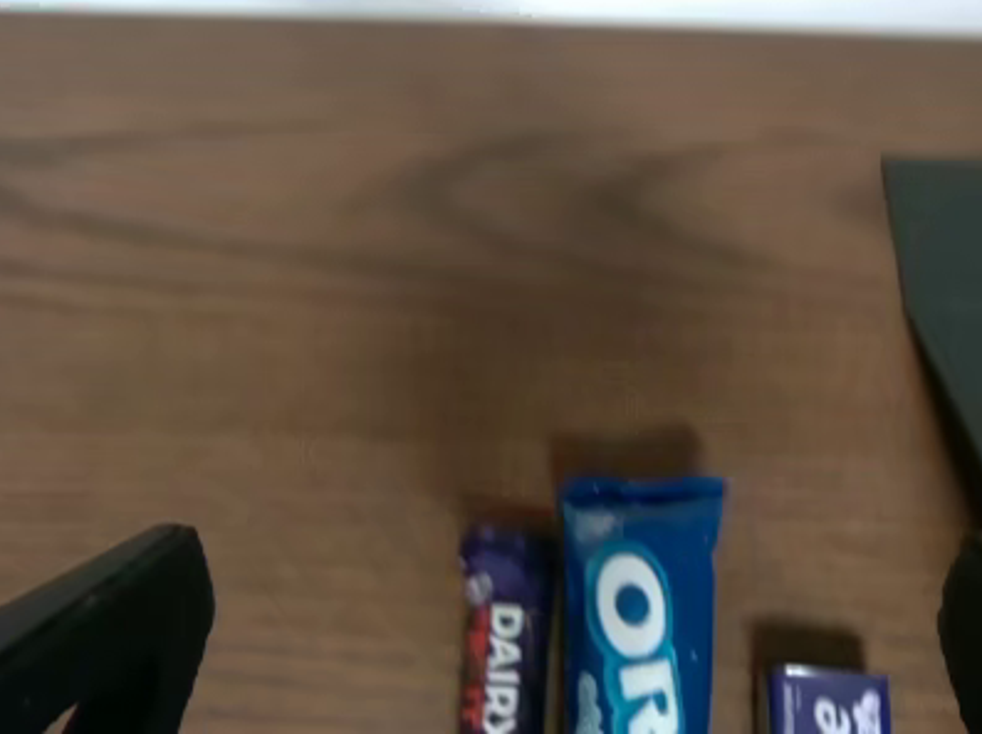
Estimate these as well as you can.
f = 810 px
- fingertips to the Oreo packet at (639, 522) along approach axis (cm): 12.7
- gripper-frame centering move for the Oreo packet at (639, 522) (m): right: 0.023; down: 0.107
